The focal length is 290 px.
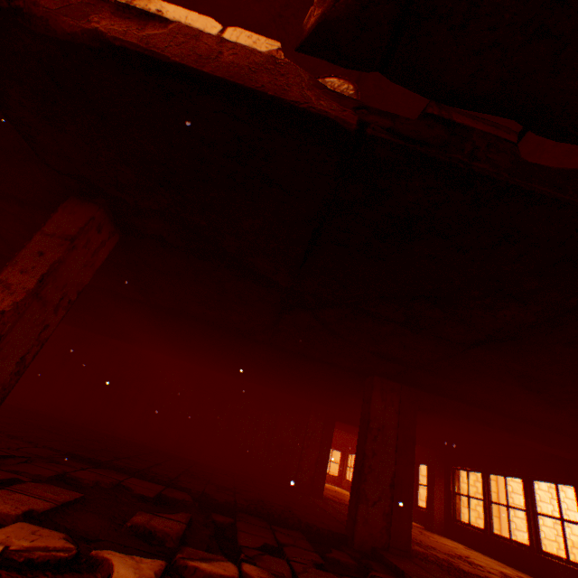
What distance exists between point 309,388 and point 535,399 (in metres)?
5.26

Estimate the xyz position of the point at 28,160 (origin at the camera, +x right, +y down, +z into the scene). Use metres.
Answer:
(-2.68, -1.33, 2.98)

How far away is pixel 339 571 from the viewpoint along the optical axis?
346cm

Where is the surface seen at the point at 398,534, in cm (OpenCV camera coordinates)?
(178, 398, 469)

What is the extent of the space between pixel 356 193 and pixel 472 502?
50.7 m

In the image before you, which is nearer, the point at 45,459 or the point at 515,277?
the point at 515,277

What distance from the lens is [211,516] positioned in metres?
3.79

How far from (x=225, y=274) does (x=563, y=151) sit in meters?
5.29

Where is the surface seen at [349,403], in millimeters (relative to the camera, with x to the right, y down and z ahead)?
(1857, 3481, 8805)

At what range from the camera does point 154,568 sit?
199cm

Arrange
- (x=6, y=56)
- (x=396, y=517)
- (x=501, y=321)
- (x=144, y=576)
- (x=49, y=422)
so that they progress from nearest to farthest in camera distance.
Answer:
1. (x=6, y=56)
2. (x=144, y=576)
3. (x=501, y=321)
4. (x=396, y=517)
5. (x=49, y=422)

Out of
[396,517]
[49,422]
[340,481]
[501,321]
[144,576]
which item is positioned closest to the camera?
[144,576]

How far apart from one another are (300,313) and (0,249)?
5.92 metres

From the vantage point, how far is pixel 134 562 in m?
1.97

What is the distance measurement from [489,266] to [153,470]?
602cm

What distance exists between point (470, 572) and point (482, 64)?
277 inches

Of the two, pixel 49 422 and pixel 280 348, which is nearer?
pixel 280 348

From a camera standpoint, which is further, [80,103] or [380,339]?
[380,339]

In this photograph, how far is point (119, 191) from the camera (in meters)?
2.60

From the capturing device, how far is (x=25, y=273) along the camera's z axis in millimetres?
2785

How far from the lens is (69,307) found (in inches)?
128

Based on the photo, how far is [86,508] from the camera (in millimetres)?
2867

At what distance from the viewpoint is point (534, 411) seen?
17.0 ft
